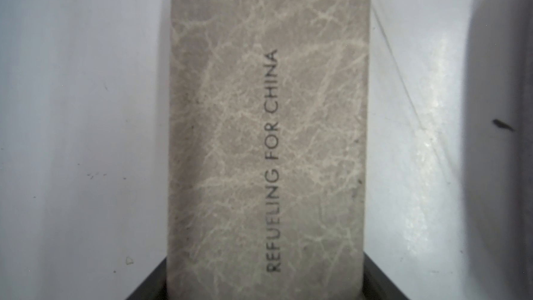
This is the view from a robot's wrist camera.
Q: In the wrist view, how should the gripper be shifted to sit in line with the beige case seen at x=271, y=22 (millimeters)? Just the number. Count left and down as positive.
A: [-1, -89]
Q: Forward distance along the gripper's pointing direction, fingertips to the beige case (millimeters)? Just the number.
A: 7
